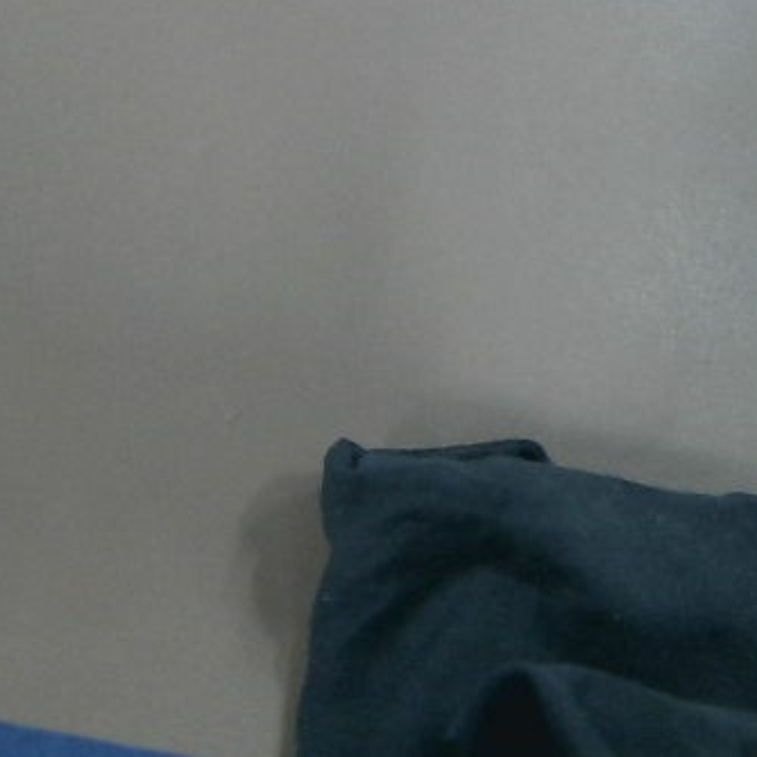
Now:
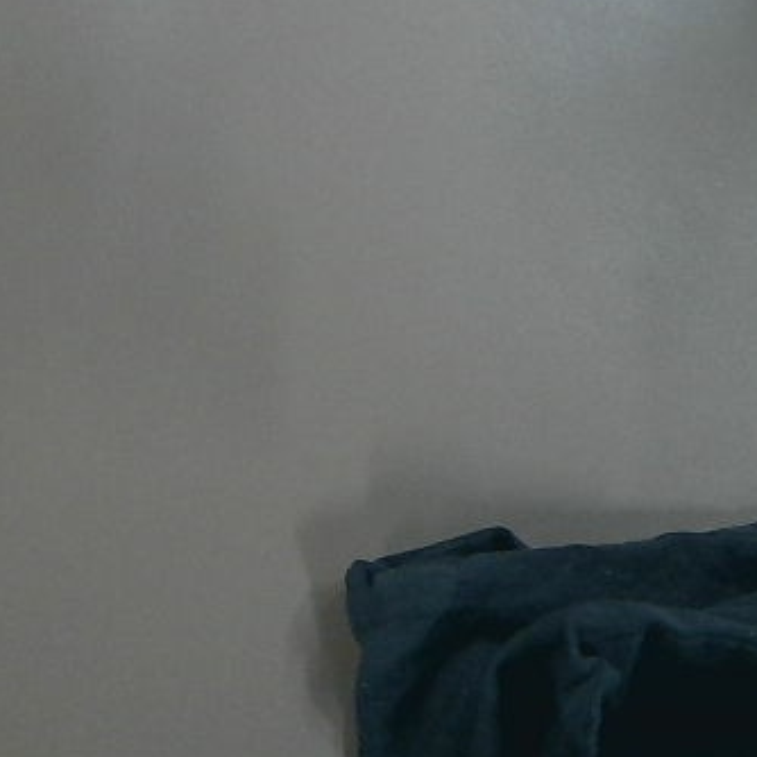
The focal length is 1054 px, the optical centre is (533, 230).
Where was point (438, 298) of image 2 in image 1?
[502, 158]
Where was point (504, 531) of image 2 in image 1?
[534, 446]
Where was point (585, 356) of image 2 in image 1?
[668, 265]
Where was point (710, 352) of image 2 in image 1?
out of view
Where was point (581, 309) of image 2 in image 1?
[671, 209]
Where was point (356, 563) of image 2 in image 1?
[342, 442]
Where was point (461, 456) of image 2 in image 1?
[497, 347]
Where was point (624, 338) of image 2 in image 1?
[718, 254]
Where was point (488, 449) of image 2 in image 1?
[532, 346]
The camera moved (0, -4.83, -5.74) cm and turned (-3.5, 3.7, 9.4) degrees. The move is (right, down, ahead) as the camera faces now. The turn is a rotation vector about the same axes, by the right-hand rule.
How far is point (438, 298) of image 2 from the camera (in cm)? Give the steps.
Match in image 1: (502, 158)
Lens distortion: small
Corrected for the turn = (502, 158) rotated by (3.5, -3.7, -9.4) degrees = (417, 104)
Shift in y = 104 − 298 = -194 px
Pixels from centre = 104 − 230 = -126 px
Depth = (focal length × move down − pixels from centre × move ahead) / shift = (1054 × (-4.83) − (-126) × (-5.74)) / (-194) = (-5090.82 − 723.24) / (-194) = -5814.06 / (-194) = 30.0 cm
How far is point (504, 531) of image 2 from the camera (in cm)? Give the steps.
Match in image 1: (534, 446)
Lens distortion: small
Corrected for the turn = (534, 446) rotated by (3.5, -3.7, -9.4) degrees = (496, 383)
Shift in y = 383 − 531 = -148 px
Pixels from centre = 383 − 230 = 153 px
Depth = (focal length × move down − pixels from centre × move ahead) / shift = (1054 × (-4.83) − 153 × (-5.74)) / (-148) = (-5090.82 − (-878.22)) / (-148) = -4212.6 / (-148) = 28.5 cm
